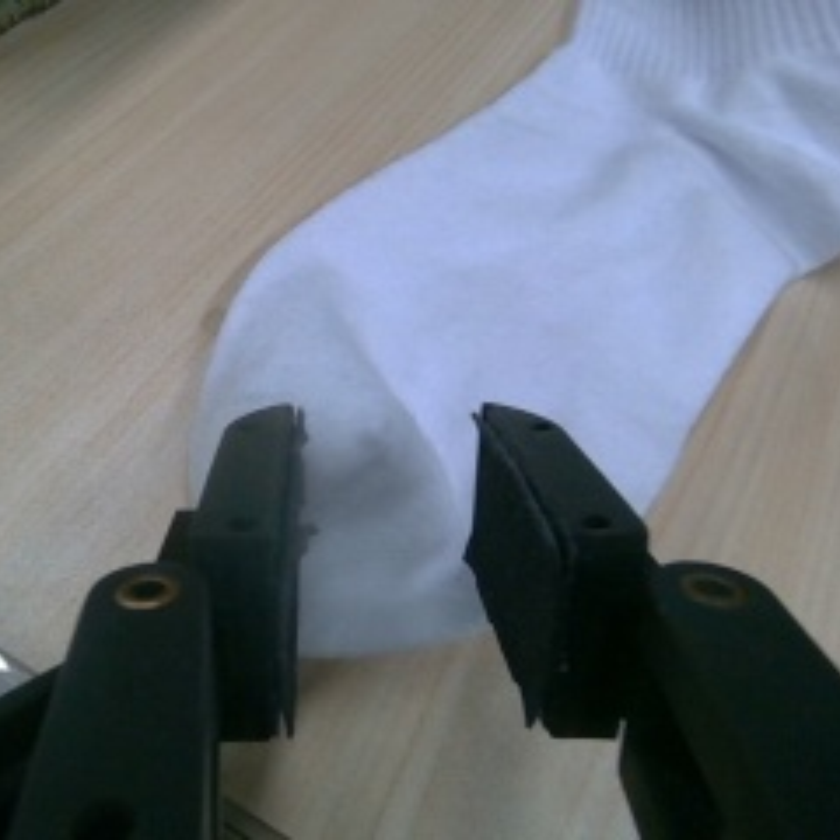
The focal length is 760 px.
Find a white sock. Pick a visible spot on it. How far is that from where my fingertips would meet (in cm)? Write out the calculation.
Where the fingertips would meet: pixel (380, 470), depth ≈ 11.4 cm
White sock: pixel (607, 264), depth ≈ 16.3 cm
Ahead = object depth - fingertip depth = 16.3 - 11.4 = 4.9 cm
Right of the fingertips ≈ 5.3 cm
Down from the fingertips ≈ -4.1 cm
Total distance = √(ahead² + right² + down²) = √(4.9² + 5.3² + (-4.1)²) = 8.3 cm
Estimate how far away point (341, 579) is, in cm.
9.9
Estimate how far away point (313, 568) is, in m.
0.098
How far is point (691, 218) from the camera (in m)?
0.175
